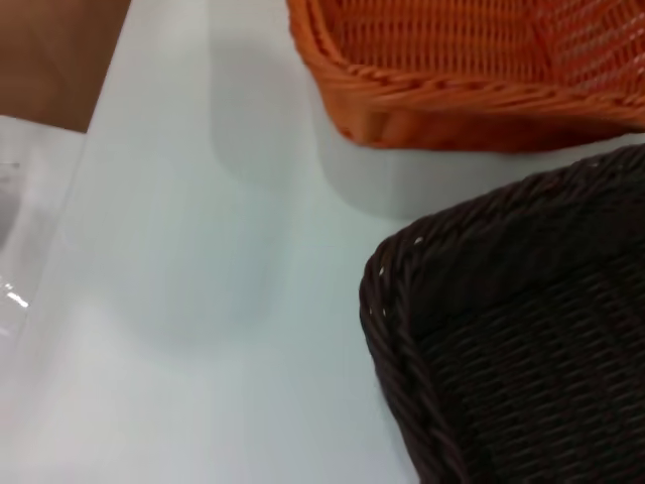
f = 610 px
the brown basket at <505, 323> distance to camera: 0.310 meters
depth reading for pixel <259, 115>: 0.339 meters
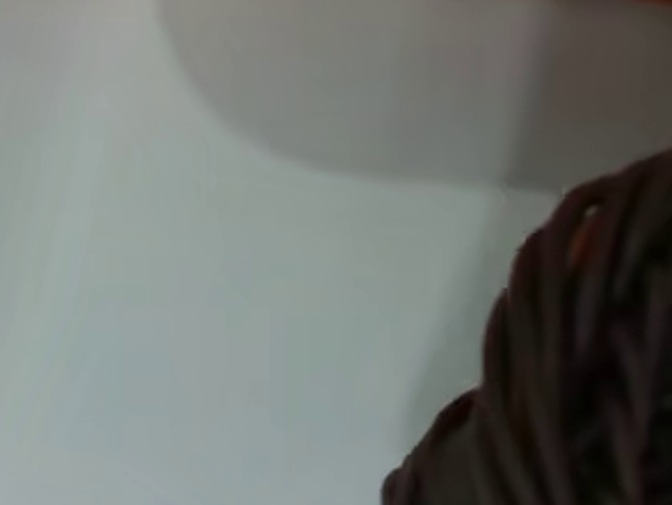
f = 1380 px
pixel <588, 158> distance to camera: 0.285 meters
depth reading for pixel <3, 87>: 0.261 meters
